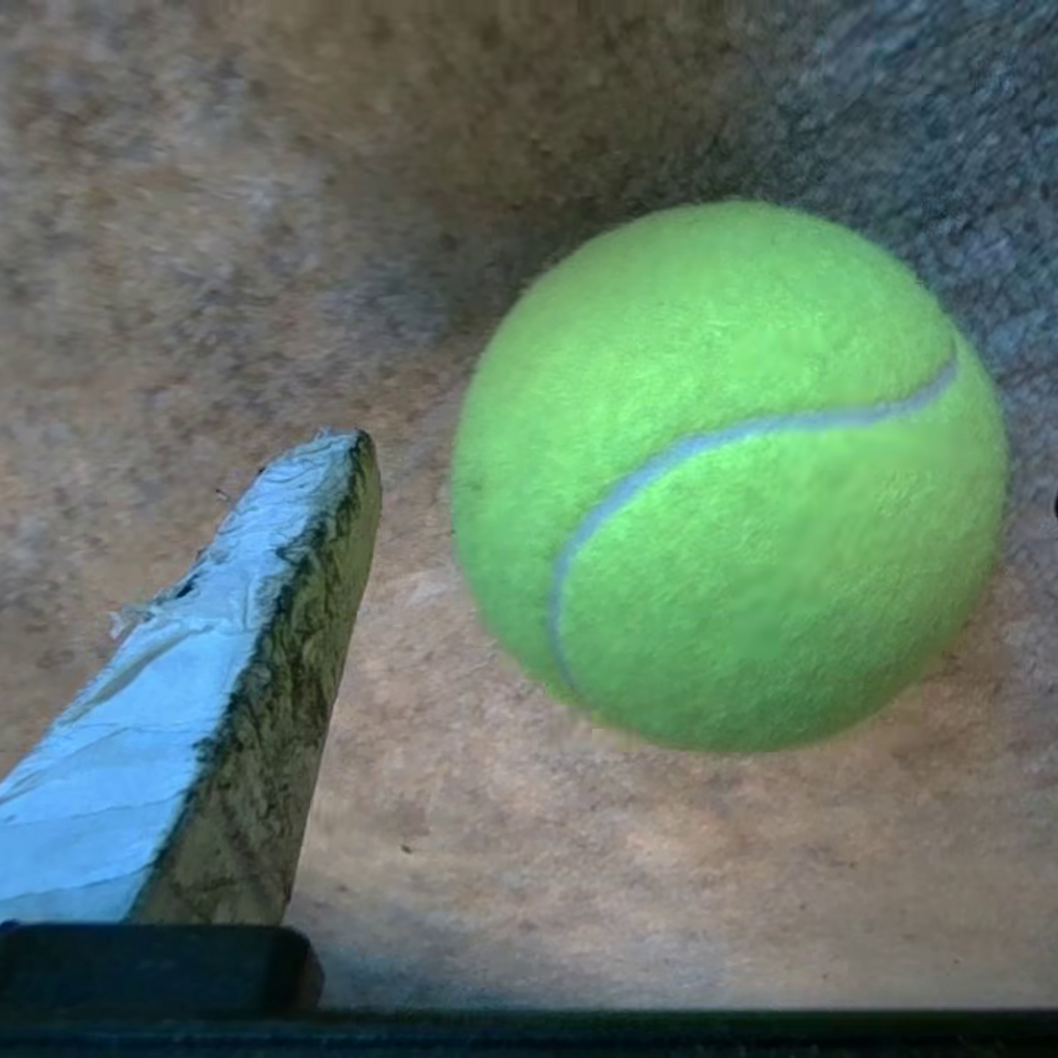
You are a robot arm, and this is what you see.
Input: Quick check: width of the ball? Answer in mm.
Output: 62mm.
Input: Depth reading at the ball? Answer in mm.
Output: 91mm.
